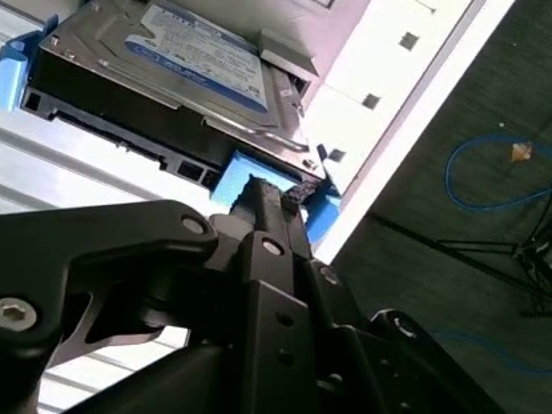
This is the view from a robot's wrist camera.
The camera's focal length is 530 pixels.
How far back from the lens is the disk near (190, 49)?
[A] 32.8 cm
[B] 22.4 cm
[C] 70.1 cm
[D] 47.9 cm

B

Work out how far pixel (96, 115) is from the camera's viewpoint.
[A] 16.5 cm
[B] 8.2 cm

A

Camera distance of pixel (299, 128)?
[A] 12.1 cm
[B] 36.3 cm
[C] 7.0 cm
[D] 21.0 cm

D

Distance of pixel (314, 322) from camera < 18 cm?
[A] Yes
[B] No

A

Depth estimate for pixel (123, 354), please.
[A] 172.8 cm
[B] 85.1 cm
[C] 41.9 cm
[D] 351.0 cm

C

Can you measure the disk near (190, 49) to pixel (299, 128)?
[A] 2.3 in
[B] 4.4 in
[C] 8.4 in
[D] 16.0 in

A

